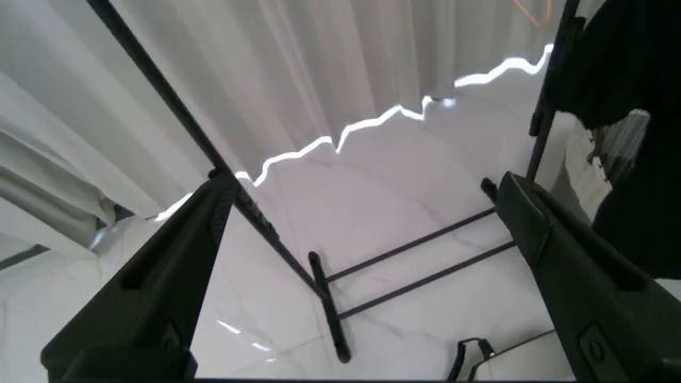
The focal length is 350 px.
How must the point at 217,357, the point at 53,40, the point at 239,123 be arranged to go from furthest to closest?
the point at 239,123 > the point at 217,357 > the point at 53,40

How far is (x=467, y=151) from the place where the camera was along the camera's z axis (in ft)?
4.67

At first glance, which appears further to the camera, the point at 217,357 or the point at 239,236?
the point at 239,236

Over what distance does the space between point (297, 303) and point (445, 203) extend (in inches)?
25.95

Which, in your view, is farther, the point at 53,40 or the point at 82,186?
the point at 82,186

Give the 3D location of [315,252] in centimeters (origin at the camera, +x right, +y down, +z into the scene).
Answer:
(-8.3, 22.5, 132.5)

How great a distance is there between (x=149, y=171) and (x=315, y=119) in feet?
2.40

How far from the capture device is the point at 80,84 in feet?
3.61

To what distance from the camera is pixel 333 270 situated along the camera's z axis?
49.79 inches

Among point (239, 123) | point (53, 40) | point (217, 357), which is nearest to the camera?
point (53, 40)

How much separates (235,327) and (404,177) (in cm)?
86.2

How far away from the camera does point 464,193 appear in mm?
1320

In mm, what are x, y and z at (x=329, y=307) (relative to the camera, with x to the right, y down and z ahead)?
(-26, 382, 1158)

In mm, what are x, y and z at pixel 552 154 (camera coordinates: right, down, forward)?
(833, -151, 1325)

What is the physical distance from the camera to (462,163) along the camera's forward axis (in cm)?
139.7

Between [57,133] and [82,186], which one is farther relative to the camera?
[82,186]

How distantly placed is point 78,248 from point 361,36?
4.930 ft

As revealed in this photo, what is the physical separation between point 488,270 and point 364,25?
3.191 feet

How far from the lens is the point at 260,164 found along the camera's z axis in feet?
5.23

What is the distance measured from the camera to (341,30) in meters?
1.26

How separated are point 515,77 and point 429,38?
1.667 feet

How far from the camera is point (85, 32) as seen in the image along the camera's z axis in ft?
3.28

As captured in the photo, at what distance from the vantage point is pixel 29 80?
1.03 metres
